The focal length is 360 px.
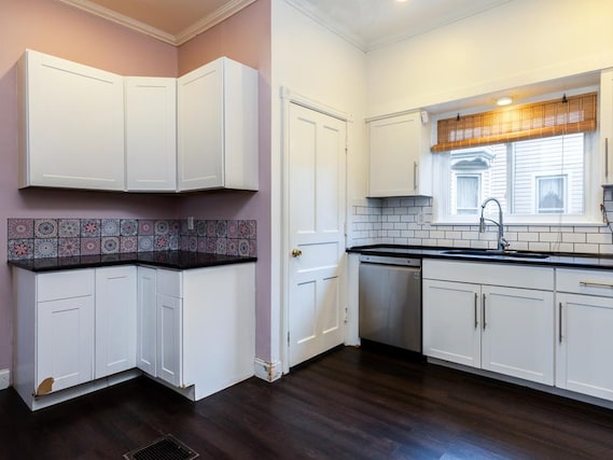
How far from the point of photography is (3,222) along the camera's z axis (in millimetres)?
2629

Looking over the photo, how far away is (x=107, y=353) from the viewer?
2585mm

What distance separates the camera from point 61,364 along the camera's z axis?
2376 mm

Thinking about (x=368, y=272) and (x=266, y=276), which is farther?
(x=368, y=272)

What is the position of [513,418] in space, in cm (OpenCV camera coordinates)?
(121, 111, 210)

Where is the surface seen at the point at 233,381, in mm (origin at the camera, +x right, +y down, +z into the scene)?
(-521, 1088, 2633)

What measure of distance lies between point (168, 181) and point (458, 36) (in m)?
2.74

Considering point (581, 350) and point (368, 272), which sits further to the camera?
point (368, 272)

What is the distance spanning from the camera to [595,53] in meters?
2.46

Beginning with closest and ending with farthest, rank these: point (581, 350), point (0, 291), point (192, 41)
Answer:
point (581, 350) → point (0, 291) → point (192, 41)

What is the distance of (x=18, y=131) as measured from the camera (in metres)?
2.66

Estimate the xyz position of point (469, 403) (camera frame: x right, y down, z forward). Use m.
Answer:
(1.04, 1.10, 2.28)

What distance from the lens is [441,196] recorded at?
3503mm

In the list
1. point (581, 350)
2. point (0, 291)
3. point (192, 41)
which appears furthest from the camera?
point (192, 41)

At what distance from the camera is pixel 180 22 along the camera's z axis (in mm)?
3244

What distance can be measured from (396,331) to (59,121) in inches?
118

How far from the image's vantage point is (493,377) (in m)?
2.62

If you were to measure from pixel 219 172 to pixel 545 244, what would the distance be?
260 centimetres

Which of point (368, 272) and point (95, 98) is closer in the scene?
point (95, 98)

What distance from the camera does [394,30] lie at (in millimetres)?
3346

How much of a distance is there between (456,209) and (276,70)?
81.0 inches

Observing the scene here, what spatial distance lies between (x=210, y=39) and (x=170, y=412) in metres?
2.93

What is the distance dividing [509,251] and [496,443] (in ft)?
5.28
